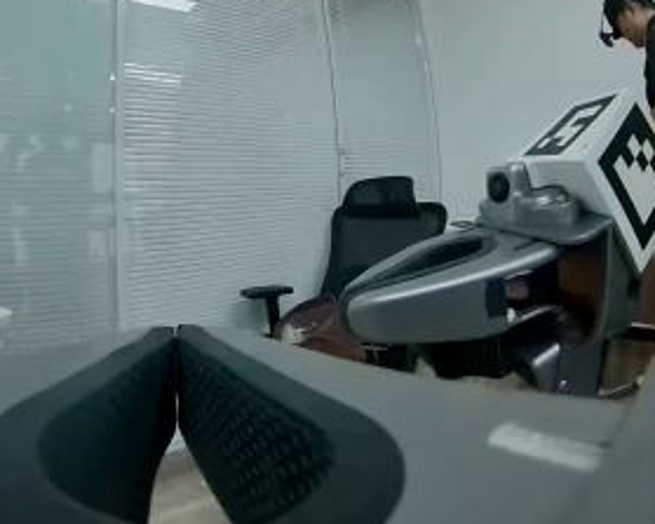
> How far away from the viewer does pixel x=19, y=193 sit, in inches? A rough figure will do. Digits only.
30
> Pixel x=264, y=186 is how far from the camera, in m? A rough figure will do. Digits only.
1.43
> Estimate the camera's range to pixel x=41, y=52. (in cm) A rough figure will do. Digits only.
69
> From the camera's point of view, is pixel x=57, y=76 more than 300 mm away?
Yes
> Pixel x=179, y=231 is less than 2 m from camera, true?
Yes
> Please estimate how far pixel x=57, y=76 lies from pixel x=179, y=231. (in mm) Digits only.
687
